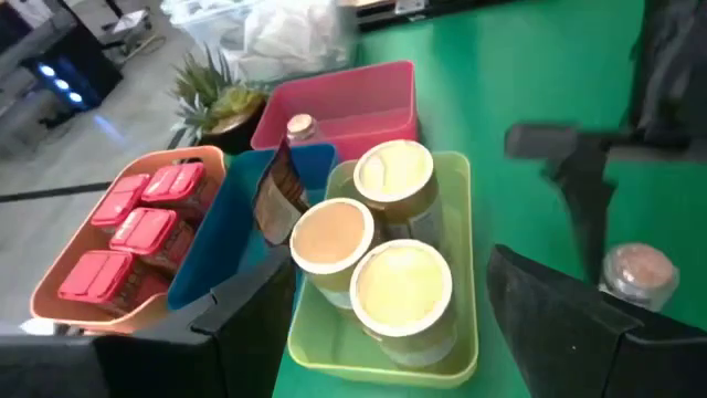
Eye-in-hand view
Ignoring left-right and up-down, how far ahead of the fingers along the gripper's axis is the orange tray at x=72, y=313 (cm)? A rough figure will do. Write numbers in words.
twenty centimetres
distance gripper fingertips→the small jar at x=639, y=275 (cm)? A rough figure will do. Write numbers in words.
twenty-one centimetres
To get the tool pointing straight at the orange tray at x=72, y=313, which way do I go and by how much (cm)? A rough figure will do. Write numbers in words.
thirty centimetres left and seventeen centimetres down
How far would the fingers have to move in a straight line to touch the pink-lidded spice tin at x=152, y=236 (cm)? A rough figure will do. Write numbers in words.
thirty-three centimetres
